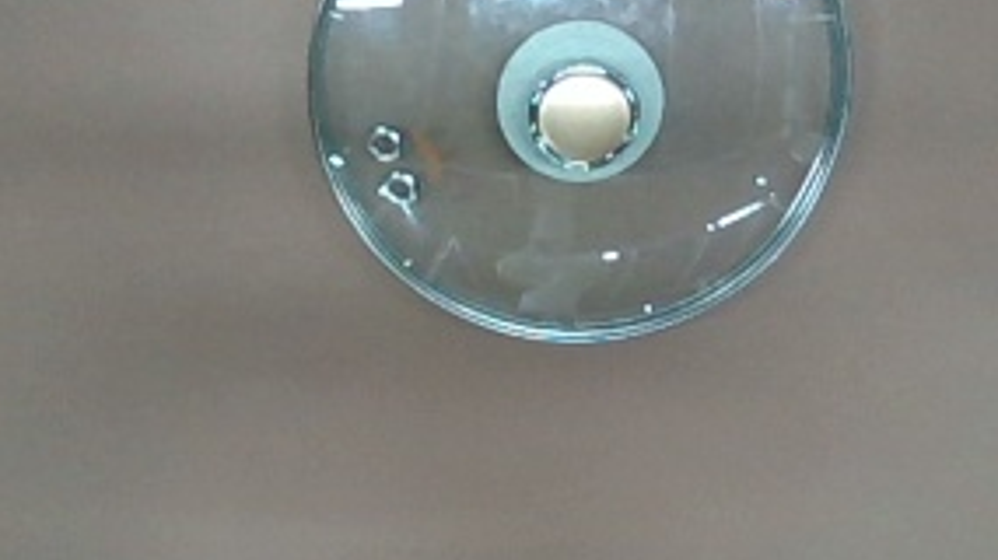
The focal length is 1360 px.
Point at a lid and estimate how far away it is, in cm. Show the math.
Location: (576, 57)
Endpoints: (313, 77), (849, 77)
Size in the image = 849 - 313 = 536 px
Real size ≈ 23.5 cm
Distance = focal length × real size / size in the image = 1360 × 23.5 / 536 = 59.6 cm
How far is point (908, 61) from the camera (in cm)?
59.6
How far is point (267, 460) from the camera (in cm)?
64.0
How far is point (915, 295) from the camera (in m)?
0.618
